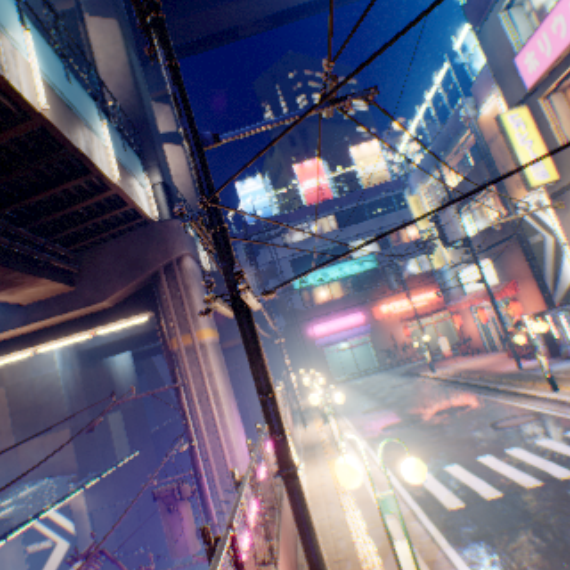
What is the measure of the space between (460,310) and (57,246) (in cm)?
2970

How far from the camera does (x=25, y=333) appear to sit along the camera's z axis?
69.9ft

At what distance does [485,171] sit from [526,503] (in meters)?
20.8

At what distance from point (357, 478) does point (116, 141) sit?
1375 centimetres

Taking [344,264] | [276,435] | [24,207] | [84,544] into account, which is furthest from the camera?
[344,264]

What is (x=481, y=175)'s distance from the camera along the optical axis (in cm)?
2959

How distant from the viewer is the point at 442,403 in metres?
24.9

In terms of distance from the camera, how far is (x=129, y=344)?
1382 inches

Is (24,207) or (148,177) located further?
(148,177)

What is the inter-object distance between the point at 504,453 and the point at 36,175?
13525mm

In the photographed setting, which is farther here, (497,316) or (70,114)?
(497,316)

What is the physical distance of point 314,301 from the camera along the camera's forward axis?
5342 cm

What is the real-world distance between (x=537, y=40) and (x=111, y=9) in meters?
15.9

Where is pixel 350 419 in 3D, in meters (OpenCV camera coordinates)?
(2.78, 6.01, 27.82)

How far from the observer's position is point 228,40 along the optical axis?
39654 mm

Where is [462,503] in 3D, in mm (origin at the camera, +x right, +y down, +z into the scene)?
(3367, 4184, 12279)

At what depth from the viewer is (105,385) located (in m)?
36.9

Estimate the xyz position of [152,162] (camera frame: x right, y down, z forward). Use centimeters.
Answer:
(-519, -478, 2110)

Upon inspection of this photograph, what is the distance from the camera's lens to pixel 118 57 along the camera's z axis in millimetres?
21569

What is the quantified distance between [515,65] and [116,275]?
14636 millimetres

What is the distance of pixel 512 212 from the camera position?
27.2 m

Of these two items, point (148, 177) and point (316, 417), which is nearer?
point (148, 177)

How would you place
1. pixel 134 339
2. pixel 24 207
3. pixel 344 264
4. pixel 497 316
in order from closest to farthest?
pixel 24 207 → pixel 497 316 → pixel 134 339 → pixel 344 264
